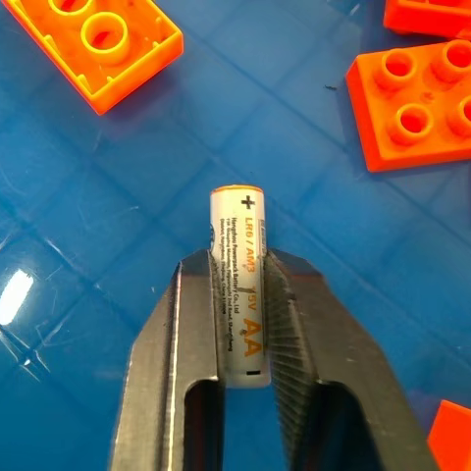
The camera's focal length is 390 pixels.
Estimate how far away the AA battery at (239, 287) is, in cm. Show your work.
Real size ~ 4.8 cm
Edge pixels: (236, 184), (243, 386)
Size in the image = sqrt((243 - 236)**2 + (386 - 184)**2) = 202 px
Depth = focal length * real size / size in the image = 390 * 4.8 / 202 = 9.3 cm
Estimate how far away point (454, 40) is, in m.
0.111
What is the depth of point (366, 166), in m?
0.118
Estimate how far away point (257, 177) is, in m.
0.119
